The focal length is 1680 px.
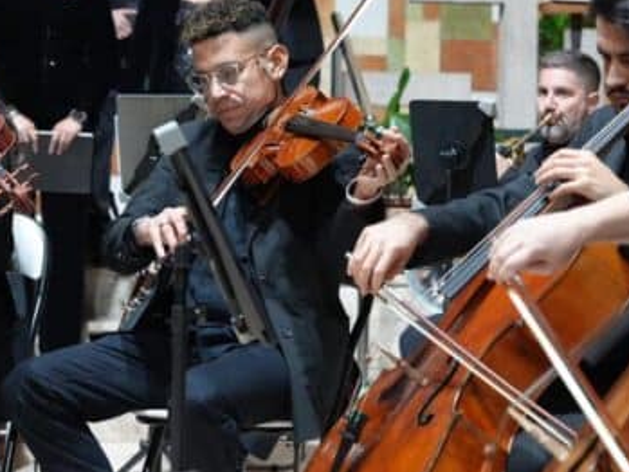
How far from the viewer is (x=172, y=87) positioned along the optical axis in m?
4.99

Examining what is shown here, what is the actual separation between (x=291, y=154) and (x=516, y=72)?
2651mm

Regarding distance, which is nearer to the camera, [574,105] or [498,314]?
[498,314]

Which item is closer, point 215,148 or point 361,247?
point 361,247

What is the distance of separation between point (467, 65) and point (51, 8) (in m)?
2.67

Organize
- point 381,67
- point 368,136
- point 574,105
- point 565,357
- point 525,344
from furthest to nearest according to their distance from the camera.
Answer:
point 381,67
point 574,105
point 368,136
point 525,344
point 565,357

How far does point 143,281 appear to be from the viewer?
3155mm

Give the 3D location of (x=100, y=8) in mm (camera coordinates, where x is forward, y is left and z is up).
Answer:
(5010, 641, 681)

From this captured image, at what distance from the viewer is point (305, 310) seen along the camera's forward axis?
3.11 m

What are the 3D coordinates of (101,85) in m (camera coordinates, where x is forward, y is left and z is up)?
(4.98, 0.63, 0.45)

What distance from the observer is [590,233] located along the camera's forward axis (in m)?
2.00

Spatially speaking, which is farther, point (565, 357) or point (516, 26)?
point (516, 26)

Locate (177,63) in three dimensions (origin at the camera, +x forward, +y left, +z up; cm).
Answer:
(475, 39, 49)

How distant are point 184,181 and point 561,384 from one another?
0.62 m

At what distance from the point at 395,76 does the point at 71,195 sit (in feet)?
8.63

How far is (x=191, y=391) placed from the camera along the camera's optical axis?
2.97m

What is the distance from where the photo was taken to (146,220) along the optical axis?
3.00 meters

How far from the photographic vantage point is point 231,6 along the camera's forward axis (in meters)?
3.21

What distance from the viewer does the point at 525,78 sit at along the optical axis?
5.58m

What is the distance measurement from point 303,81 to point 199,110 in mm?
650

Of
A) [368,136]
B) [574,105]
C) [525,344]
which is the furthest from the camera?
[574,105]

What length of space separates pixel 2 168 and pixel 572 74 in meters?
1.66

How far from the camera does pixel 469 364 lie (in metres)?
2.23
